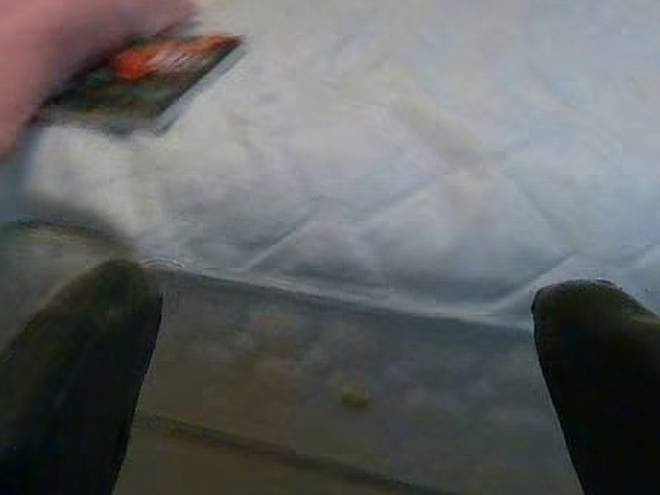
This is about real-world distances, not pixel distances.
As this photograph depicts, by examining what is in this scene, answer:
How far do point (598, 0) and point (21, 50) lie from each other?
64.9cm

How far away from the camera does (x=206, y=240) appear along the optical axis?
0.500 m

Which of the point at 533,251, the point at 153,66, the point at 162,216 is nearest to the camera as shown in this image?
the point at 533,251

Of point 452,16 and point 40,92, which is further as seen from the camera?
point 452,16

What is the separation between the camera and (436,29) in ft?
2.218

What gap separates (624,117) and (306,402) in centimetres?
35.2

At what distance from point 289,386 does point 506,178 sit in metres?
0.258

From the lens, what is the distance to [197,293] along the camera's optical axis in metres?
0.512

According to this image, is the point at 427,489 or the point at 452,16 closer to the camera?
the point at 427,489

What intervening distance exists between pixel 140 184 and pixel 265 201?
12.9 centimetres

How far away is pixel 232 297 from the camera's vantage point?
1.629 ft

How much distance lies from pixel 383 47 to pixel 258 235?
28.5 cm

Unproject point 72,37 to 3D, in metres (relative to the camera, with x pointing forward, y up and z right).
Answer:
(0.605, 0.220, -0.269)

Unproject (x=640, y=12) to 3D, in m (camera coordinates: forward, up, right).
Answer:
(0.669, 0.261, 0.343)

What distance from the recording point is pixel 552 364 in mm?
97

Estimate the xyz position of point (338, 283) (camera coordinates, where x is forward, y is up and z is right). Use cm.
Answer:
(46.2, -2.8, 0.7)

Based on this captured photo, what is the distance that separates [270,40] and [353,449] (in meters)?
0.458

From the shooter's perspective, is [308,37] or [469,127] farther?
[308,37]

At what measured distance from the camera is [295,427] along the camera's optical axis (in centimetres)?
56.1

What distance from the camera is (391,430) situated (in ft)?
1.661

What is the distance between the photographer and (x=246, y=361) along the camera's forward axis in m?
0.533

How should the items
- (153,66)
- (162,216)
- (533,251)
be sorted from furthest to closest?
(153,66)
(162,216)
(533,251)

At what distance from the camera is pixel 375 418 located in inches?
20.05
